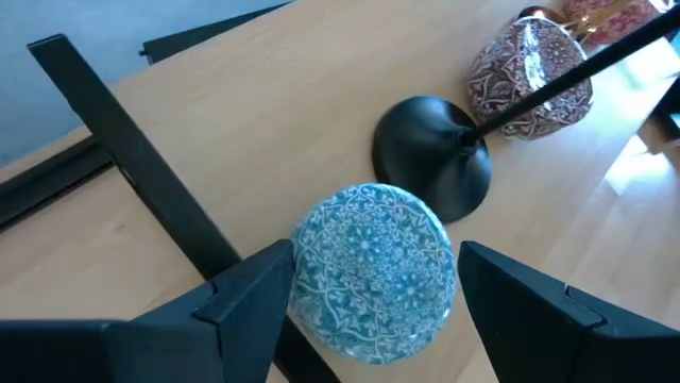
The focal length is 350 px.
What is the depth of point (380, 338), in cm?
11.1
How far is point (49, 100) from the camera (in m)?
0.25
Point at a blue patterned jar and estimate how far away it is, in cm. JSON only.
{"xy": [372, 270], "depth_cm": 11.4}
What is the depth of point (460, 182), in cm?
16.6
